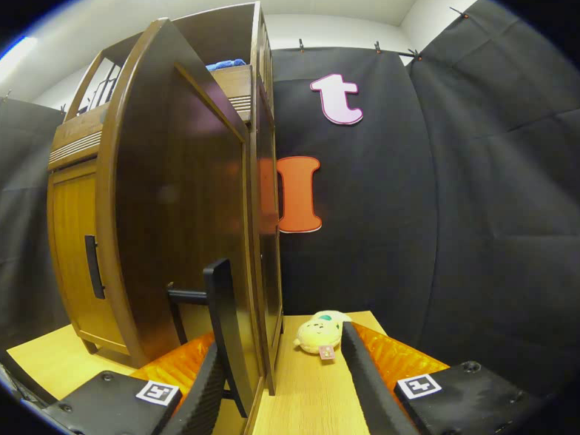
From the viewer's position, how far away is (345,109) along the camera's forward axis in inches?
35.79

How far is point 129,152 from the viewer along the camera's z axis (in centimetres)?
12.9

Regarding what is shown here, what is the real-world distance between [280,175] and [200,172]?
2.301 feet

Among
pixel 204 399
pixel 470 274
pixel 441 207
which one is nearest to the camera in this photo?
pixel 204 399

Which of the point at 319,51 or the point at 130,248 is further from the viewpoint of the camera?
the point at 319,51

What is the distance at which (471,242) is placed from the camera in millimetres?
648

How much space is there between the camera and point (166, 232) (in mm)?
173

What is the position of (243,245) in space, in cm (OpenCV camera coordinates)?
(-7.1, 4.9, 35.5)

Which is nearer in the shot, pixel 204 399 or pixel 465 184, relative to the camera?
pixel 204 399

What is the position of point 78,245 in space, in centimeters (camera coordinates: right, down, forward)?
(-47.7, 6.6, 37.1)

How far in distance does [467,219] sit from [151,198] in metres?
0.90

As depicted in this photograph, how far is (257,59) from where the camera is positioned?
0.38 meters

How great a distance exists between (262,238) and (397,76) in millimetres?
1126

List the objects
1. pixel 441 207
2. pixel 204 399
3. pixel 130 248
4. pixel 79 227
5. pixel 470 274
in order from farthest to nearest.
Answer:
1. pixel 441 207
2. pixel 470 274
3. pixel 79 227
4. pixel 130 248
5. pixel 204 399

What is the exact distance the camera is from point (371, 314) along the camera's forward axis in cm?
85.0

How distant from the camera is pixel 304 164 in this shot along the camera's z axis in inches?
36.24

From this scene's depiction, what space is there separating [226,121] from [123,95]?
196mm

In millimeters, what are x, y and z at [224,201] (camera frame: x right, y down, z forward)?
(-84, -24, 296)

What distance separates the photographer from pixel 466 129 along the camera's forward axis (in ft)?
2.15

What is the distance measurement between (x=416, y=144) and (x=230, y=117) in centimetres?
84.3

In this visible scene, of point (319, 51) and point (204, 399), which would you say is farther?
point (319, 51)

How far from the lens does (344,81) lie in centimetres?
91.4

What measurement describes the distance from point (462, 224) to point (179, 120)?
0.90 metres
